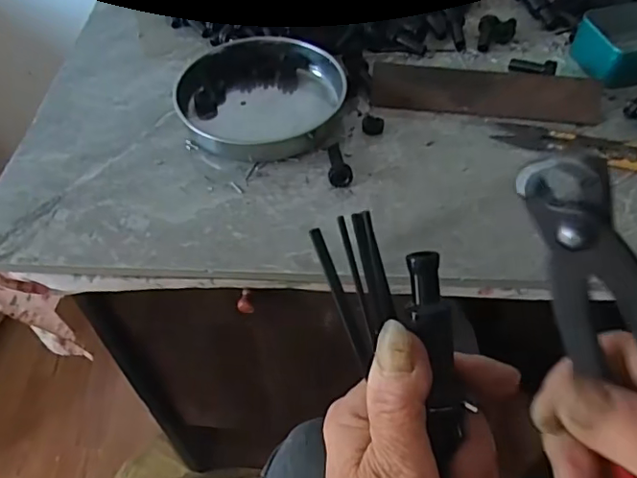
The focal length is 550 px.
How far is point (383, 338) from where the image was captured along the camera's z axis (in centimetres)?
22.0

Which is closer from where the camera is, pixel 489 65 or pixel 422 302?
pixel 422 302

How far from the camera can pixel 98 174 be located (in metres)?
0.435

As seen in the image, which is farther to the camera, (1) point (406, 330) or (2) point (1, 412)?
(2) point (1, 412)

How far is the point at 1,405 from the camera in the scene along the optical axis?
44.11 inches

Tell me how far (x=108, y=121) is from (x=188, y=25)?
0.156 meters

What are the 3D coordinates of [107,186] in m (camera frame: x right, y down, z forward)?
(-0.167, -0.041, 0.427)

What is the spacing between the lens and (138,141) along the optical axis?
18.03 inches

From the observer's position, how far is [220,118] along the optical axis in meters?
0.478

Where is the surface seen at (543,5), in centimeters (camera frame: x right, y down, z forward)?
(22.3, -23.2, 55.7)

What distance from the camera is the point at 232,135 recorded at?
45.1 centimetres

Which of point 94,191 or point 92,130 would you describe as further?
point 92,130

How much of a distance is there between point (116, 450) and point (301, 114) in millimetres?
886

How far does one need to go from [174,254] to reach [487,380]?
0.751 feet

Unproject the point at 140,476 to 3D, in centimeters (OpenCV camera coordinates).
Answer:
(-33.1, 44.1, 100.4)

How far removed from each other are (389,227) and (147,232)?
176mm

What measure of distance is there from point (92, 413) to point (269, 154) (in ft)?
2.941

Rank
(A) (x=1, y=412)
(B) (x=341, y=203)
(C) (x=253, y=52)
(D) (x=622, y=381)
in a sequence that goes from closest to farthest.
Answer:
(D) (x=622, y=381), (B) (x=341, y=203), (C) (x=253, y=52), (A) (x=1, y=412)

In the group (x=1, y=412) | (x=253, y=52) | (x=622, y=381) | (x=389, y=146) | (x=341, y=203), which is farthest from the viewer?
(x=1, y=412)

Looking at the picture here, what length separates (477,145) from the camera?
44.9 cm

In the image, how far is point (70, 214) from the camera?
40.8 cm

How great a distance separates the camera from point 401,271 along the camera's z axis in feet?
1.244

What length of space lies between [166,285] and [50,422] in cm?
91.2
